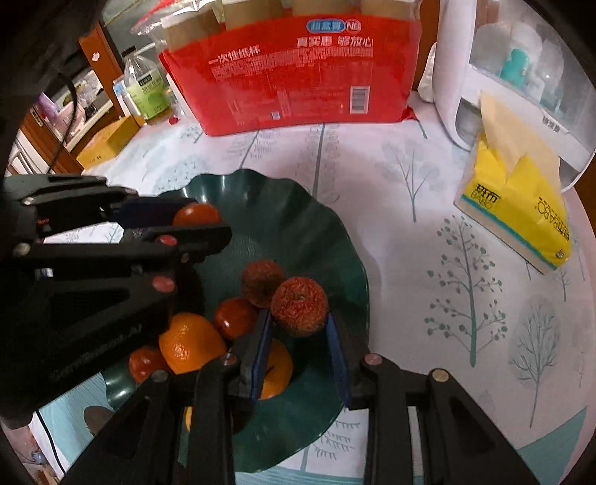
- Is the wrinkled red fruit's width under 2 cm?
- no
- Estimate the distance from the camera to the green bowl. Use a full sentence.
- The camera is separated from the green bowl by 15.2 cm.
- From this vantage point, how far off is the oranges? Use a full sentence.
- The estimated depth of the oranges from the camera is 10.7 cm.
